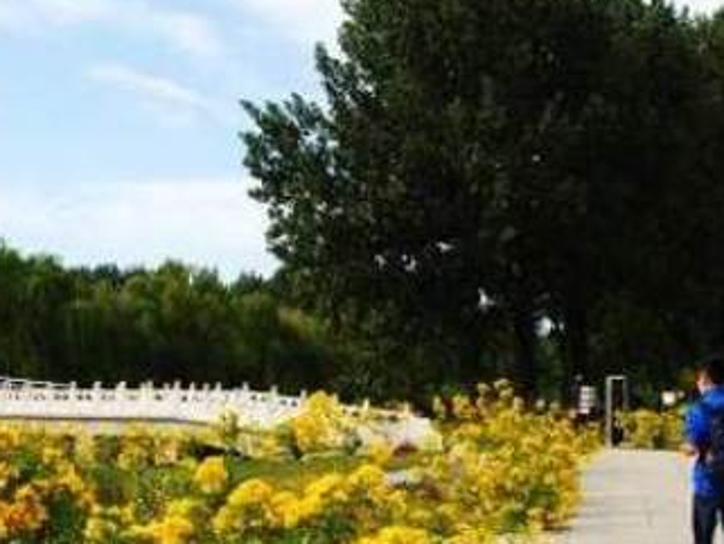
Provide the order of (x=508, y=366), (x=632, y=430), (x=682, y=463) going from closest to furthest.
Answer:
(x=682, y=463) → (x=632, y=430) → (x=508, y=366)

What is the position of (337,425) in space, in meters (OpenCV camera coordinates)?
(-0.14, 0.88, 8.80)

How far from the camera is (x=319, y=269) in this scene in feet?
116

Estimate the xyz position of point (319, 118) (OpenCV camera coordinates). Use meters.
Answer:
(-0.98, -3.53, 35.92)

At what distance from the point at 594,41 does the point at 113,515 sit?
31.9 meters

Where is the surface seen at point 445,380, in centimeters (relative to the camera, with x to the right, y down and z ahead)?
(226, 293, 4151)

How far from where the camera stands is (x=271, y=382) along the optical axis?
191 feet

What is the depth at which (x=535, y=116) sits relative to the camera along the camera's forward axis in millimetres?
34930

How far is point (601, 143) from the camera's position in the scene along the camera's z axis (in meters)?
36.1

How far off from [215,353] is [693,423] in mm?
49690

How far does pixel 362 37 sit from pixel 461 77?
2693 millimetres

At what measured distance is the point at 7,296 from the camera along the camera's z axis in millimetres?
55905

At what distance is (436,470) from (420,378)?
2887cm

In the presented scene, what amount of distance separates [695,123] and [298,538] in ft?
120

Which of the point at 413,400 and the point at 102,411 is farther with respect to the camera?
the point at 413,400

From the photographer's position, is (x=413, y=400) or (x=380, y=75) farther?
(x=413, y=400)

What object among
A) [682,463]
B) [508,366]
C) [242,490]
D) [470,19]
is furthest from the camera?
[508,366]

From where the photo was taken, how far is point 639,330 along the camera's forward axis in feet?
151

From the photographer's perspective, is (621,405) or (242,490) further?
(621,405)

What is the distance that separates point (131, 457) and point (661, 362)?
40713mm

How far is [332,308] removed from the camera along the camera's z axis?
35987 millimetres

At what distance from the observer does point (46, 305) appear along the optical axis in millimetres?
56286

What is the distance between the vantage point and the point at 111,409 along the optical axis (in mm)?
36241
